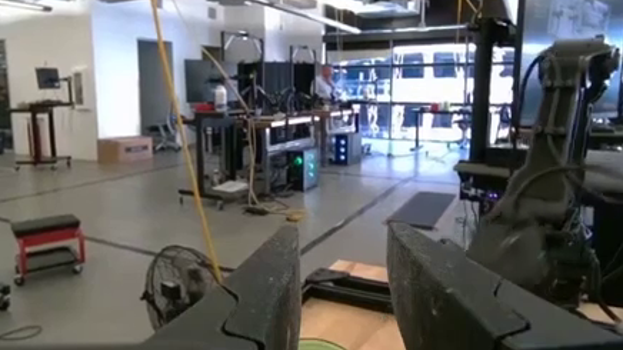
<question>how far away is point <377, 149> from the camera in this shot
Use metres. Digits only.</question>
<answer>6.131</answer>
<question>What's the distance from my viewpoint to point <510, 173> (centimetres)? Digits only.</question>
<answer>117.5</answer>
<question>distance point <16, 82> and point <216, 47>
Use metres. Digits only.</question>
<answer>2.909</answer>
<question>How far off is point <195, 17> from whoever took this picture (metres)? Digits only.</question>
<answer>6.032</answer>
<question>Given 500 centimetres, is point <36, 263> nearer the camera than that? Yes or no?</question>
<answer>Yes.</answer>
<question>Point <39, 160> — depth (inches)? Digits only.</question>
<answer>246.4</answer>
